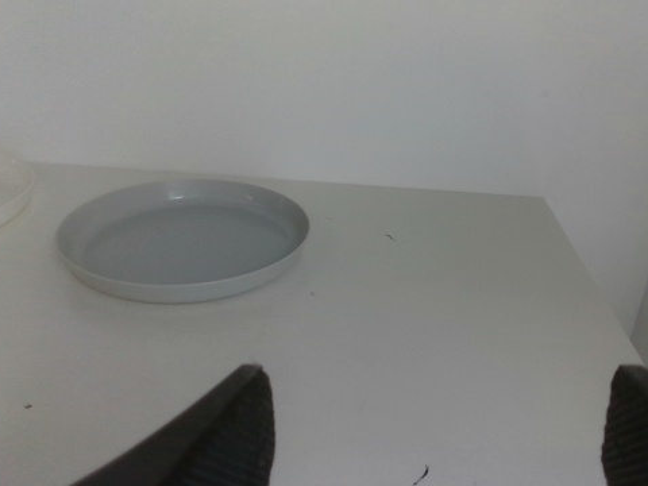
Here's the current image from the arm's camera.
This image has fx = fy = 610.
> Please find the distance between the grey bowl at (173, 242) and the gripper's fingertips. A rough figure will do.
The gap is 427 millimeters.
